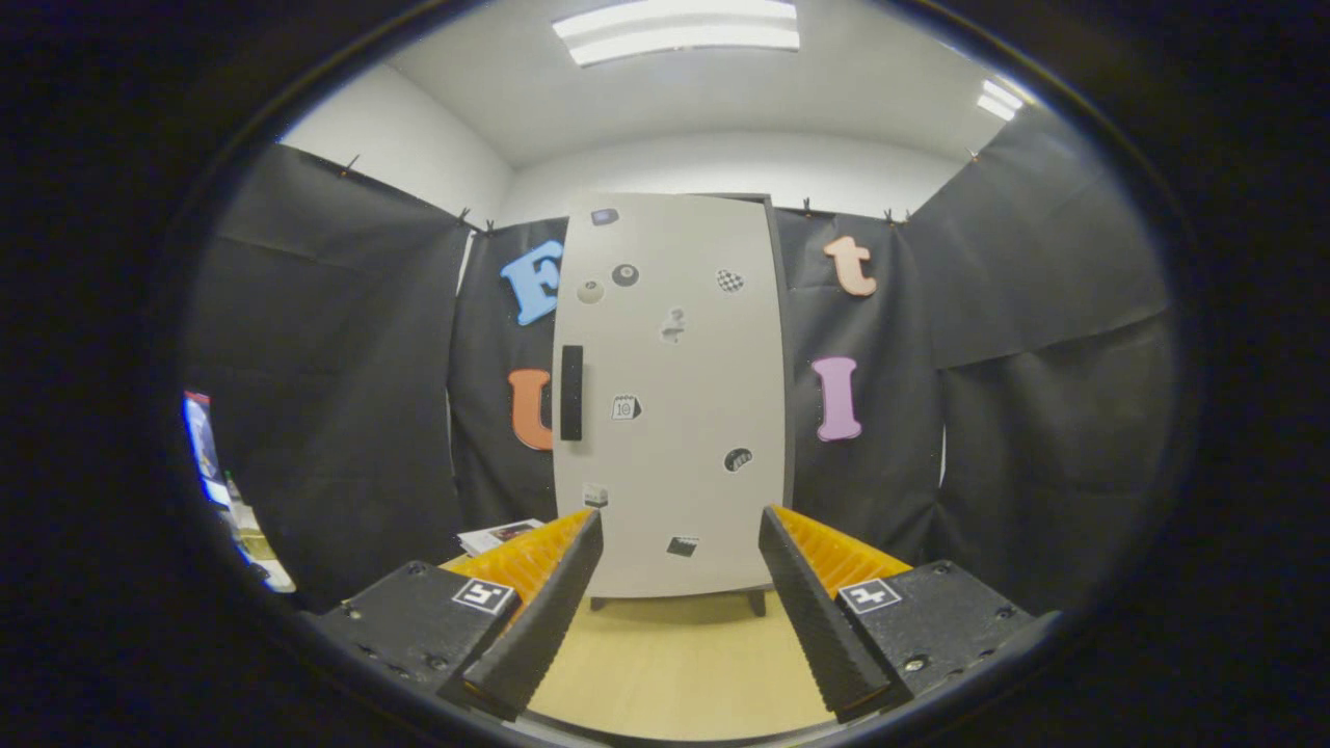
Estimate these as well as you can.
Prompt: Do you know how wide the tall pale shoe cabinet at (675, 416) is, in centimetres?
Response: 34.5 cm

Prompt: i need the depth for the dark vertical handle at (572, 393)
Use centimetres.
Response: 45.1 cm

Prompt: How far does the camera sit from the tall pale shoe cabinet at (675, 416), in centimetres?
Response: 48.7 cm

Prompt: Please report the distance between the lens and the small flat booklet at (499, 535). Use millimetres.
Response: 723 mm

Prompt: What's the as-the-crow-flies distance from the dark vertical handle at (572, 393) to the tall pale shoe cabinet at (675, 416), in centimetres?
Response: 15.1 cm

